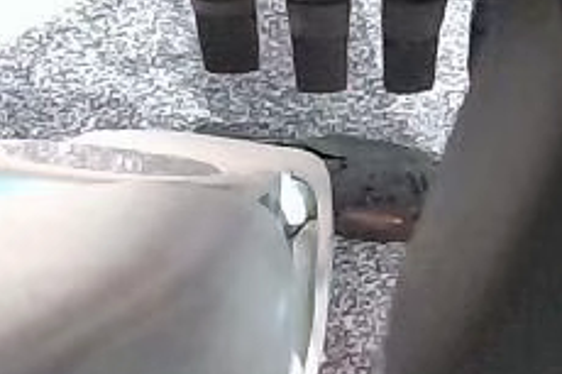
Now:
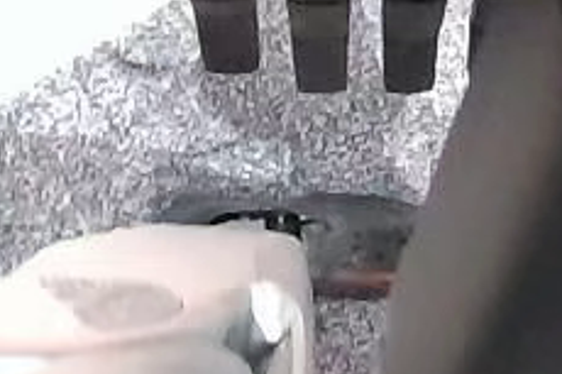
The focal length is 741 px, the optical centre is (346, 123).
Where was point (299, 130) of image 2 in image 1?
hidden
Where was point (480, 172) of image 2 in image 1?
on the gripper
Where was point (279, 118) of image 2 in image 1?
hidden
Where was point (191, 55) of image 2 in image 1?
out of view
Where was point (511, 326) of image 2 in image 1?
on the gripper
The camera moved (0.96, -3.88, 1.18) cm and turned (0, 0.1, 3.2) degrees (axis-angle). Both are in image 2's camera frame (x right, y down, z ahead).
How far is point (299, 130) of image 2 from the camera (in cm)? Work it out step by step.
Match in image 1: hidden, so can't triangulate
Estimated depth: about 49.9 cm
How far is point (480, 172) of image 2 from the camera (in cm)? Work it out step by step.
Match in image 1: it moves with the camera, so can't triangulate
Estimated depth: about 7.5 cm
